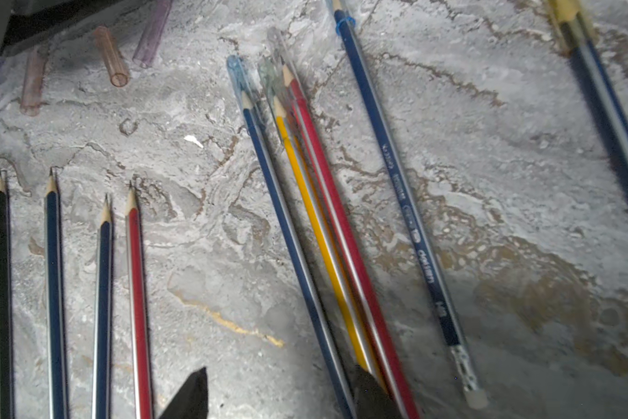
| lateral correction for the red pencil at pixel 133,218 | left |
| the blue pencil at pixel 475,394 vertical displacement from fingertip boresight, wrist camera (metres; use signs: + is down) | 0.013 |
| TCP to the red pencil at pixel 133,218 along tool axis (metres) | 0.090 |
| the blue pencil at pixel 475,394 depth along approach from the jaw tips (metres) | 0.009 |
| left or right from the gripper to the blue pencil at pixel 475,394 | right |
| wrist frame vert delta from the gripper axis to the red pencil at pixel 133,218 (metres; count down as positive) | -0.010 |
